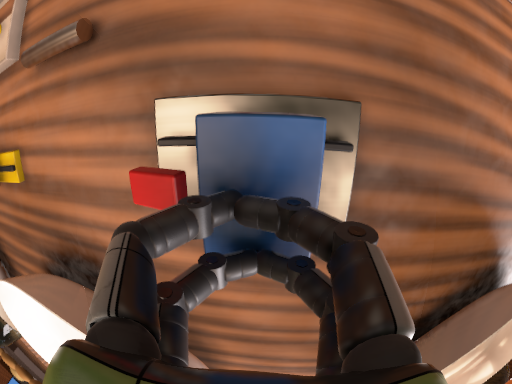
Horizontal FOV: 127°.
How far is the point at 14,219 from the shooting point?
0.897 ft

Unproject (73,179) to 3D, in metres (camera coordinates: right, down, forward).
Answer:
(-0.231, -0.016, 0.228)

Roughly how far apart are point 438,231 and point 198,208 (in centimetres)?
27.8

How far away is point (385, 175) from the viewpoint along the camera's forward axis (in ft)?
0.656

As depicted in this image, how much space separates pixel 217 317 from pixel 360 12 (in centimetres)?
39.3

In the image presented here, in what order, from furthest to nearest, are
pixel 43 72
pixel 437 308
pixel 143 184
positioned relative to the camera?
pixel 437 308 → pixel 43 72 → pixel 143 184

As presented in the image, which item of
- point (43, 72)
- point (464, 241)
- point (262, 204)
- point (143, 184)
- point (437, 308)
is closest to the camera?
point (262, 204)

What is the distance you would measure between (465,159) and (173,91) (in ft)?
1.044

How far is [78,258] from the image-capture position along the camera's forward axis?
10.91 inches

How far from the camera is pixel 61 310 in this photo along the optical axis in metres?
0.163

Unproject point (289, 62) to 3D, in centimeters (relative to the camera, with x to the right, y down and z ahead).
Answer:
(2.8, -10.9, 17.2)

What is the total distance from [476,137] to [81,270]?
58.4 cm

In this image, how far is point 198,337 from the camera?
312 millimetres

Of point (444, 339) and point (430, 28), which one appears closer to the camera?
point (430, 28)

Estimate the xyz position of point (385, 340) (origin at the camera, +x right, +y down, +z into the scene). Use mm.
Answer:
(27, 31, 36)

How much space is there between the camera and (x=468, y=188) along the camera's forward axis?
0.638 ft

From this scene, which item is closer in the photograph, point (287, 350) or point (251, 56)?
point (251, 56)

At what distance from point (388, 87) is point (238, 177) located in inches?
6.41

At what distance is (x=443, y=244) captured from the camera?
0.223 m

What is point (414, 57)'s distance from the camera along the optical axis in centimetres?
15.6

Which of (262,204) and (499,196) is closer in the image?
(262,204)

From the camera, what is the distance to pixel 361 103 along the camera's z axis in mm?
169

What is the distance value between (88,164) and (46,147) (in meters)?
0.090
